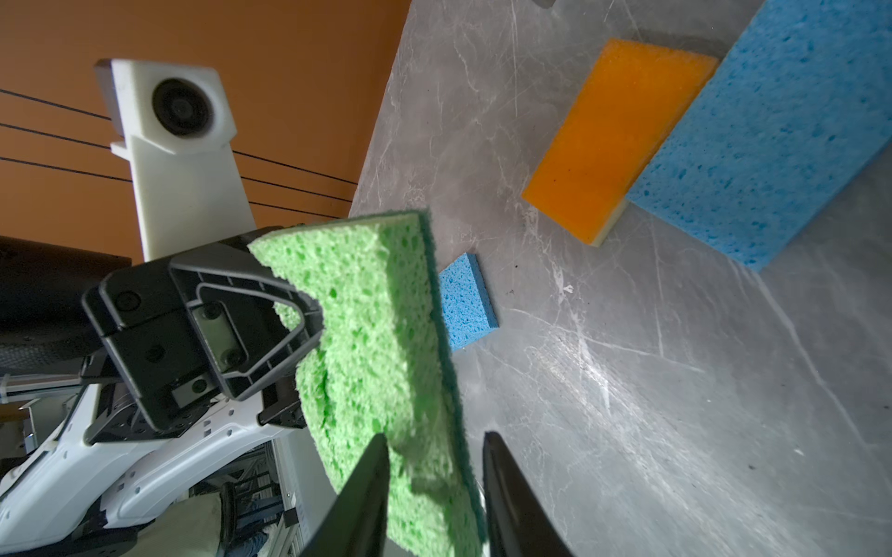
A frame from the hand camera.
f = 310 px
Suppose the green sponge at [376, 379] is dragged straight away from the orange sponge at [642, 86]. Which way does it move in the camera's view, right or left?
Left

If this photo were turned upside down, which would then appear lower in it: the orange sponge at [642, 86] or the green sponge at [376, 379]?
The orange sponge

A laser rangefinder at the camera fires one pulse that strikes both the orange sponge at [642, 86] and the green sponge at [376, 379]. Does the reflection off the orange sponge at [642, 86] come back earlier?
No

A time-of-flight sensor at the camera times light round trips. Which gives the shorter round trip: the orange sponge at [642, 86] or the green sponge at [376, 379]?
The green sponge

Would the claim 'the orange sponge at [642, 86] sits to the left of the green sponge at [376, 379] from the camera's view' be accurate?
No

